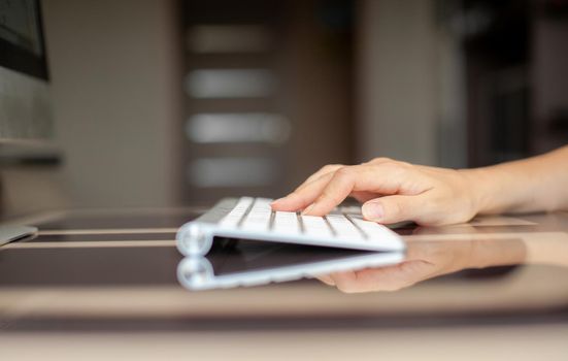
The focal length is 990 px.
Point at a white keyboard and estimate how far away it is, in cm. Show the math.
Position in the image: (281, 228)
Opposite edges: (182, 226), (403, 242)
Size in the image = √((403 − 182)² + (242 − 226)²) = 222 px
Real size ≈ 12.5 cm
Depth = focal length × real size ÷ size in the image = 990 × 12.5 ÷ 222 = 55.7 cm
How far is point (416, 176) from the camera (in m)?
0.675
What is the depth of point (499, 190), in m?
0.735
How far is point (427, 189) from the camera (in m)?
0.677
